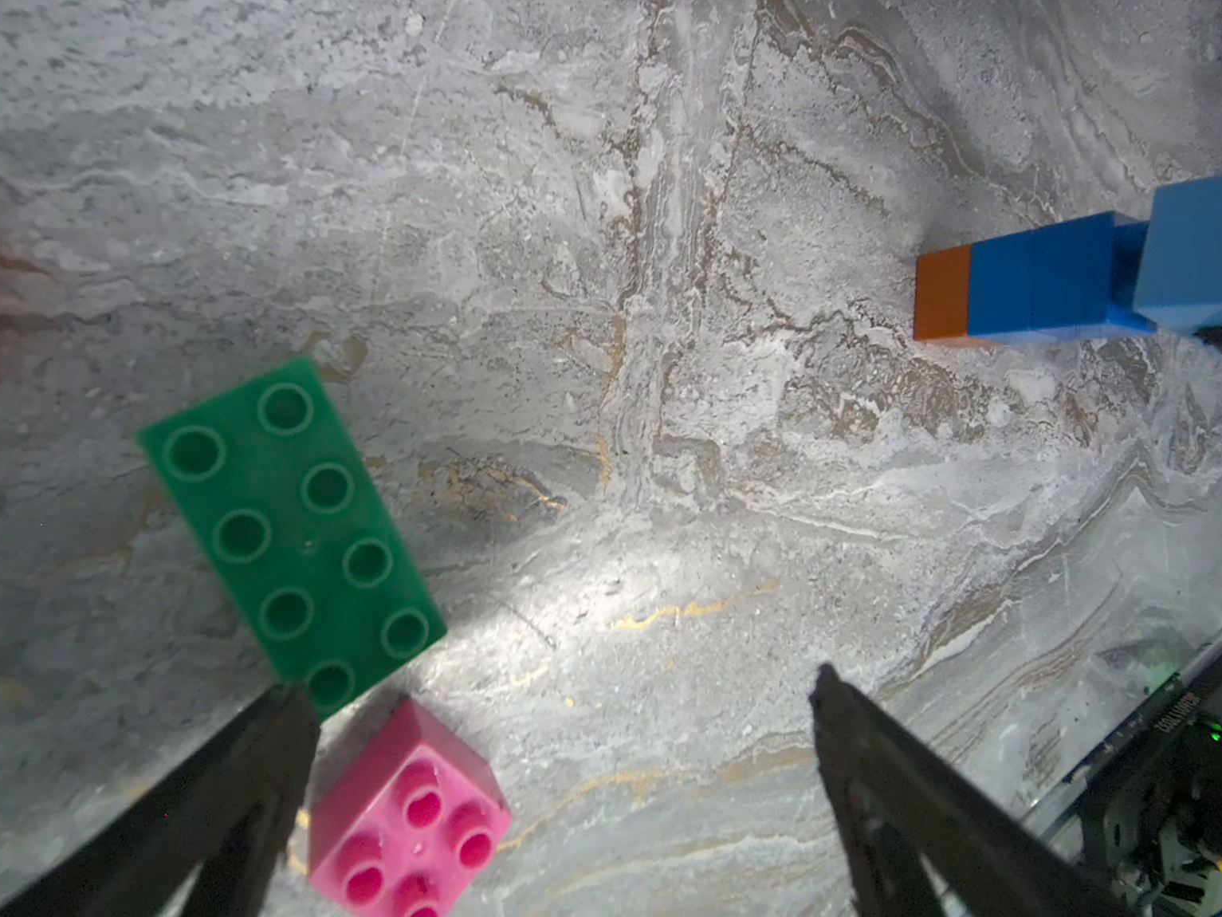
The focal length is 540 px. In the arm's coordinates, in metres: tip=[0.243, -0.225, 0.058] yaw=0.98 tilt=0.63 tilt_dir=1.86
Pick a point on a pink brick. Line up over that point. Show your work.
Pink brick: at (407, 812)
Going straight down, the gripper lands at: (485, 620)
Gap right in the picture ≈ -0.023 m
Gap up in the picture ≈ -0.027 m
Picture right, in the arm's axes = (cos(yaw), sin(yaw)) = (cos(0.98), sin(0.98)) = (0.557, 0.830)
Picture up, in the arm's axes = (-sin(yaw), cos(yaw)) = (-0.830, 0.557)
Move = gap right · picture right + gap up · picture up = -0.023 · (0.557, 0.830) + (-0.027) · (-0.830, 0.557) = (0.010, -0.034) m
Goal = tip + move = (0.243, -0.225) + (0.010, -0.034) = (0.253, -0.259) m
Length of the move = √(0.010² + (-0.034)²) = 0.035 m
Lined up before the move (within 0.02 m)? 0.035 ≥ 0.02, so no
